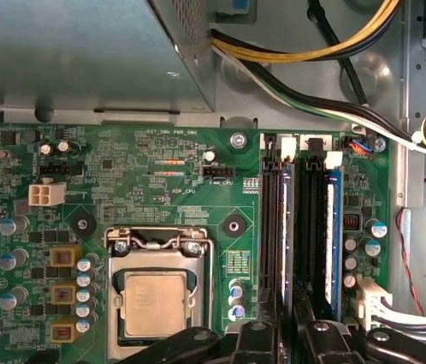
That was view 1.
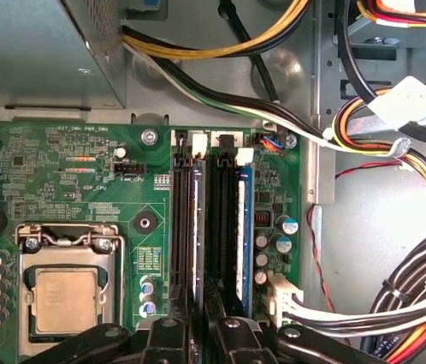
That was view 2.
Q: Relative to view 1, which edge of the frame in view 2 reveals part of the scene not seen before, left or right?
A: right
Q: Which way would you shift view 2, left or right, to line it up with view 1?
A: right
